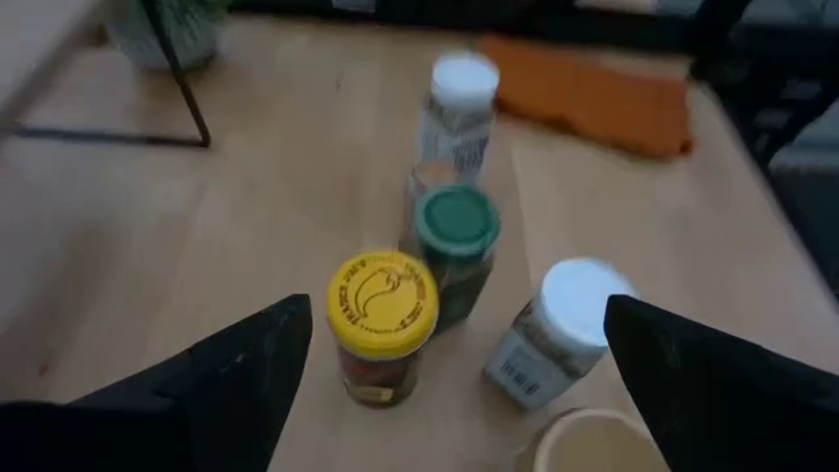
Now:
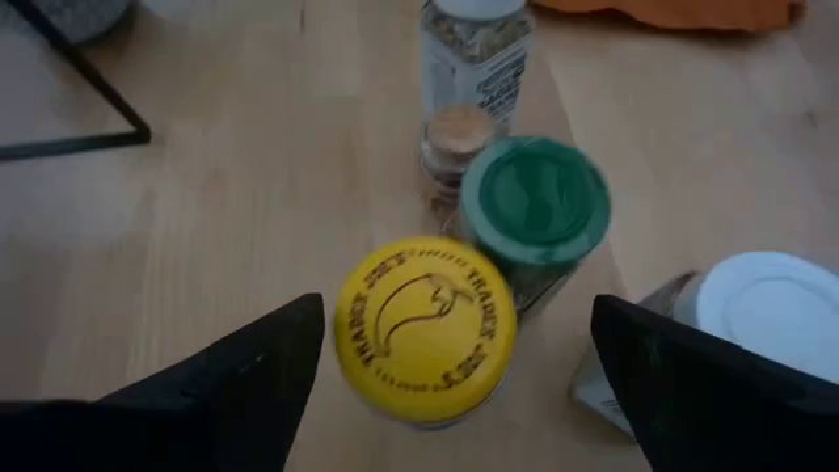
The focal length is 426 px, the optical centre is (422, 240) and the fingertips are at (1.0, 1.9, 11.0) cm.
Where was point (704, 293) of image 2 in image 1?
[546, 279]
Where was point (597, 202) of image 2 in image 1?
[493, 225]
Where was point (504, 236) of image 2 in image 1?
[435, 238]
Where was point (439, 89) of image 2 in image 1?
[427, 148]
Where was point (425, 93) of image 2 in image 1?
[418, 150]
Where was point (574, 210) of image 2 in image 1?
[478, 227]
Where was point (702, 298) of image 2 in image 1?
[544, 280]
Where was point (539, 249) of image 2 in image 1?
[454, 247]
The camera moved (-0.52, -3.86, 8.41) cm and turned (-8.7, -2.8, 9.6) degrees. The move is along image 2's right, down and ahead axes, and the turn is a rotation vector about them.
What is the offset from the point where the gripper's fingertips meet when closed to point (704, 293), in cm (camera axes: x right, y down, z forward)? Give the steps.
Same point in image 1: (546, 279)
Lens distortion: small
With the camera's turn undone = (546, 279) rotated by (8.7, 2.8, -9.6) degrees = (568, 191)
Parallax in x = 568 - 704 = -136 px
Pixels from centre = 568 - 422 = 146 px
Depth = (focal length * move right - pixels from centre * move ahead) / parallax = (426 * (-0.52) - 146 * 8.41) / (-136) = (-221.52 - 1227.86) / (-136) = -1449.38 / (-136) = 10.7 cm
Right of the camera = (x - centre x) * depth / focal length = (704 - 422) * 10.7 / 426 = 7.1 cm
Down from the camera = (y - centre y) * depth / focal length = (293 - 240) * 10.7 / 426 = 1.3 cm
From the fingertips = (right, down, depth) - fingertips = (7.1, 1.3, 10.7) - (1.0, 1.9, 11.0) = (6.1, -0.6, -0.3) cm
Between the fingers? no
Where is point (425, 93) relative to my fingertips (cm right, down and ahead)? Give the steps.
Same point in image 1: (418, 150)
Lens distortion: small
With the camera's turn undone = (418, 150) rotated by (8.7, 2.8, -9.6) degrees = (418, 80)
Parallax in y = 80 - 93 = -13 px
Pixels from centre = 80 - 240 = -160 px
Depth = (focal length * move down - pixels from centre * move ahead) / parallax = (426 * (-3.86) - (-160) * 8.41) / (-13) = (-1644.36 - (-1345.6)) / (-13) = -298.76 / (-13) = 23.0 cm
Right of the camera = (x - centre x) * depth / focal length = (425 - 422) * 23.0 / 426 = 0.2 cm
Down from the camera = (y - centre y) * depth / focal length = (93 - 240) * 23.0 / 426 = -7.9 cm
From the fingertips = (right, down, depth) - fingertips = (0.2, -7.9, 23.0) - (1.0, 1.9, 11.0) = (-0.8, -9.8, 12.0) cm
Between the fingers? no
